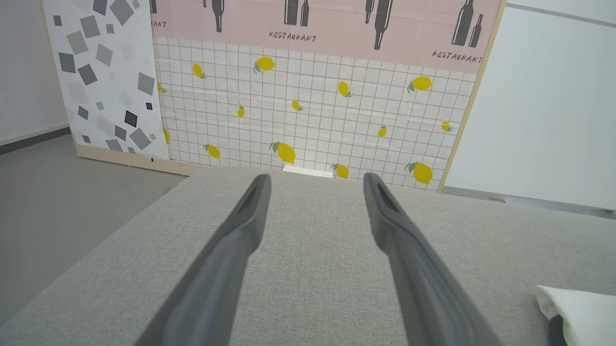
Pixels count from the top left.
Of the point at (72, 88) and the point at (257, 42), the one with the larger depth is the point at (72, 88).
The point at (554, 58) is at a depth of 89 cm.
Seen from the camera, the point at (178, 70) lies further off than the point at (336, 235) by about 62 cm.
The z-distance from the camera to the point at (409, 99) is 89 cm.
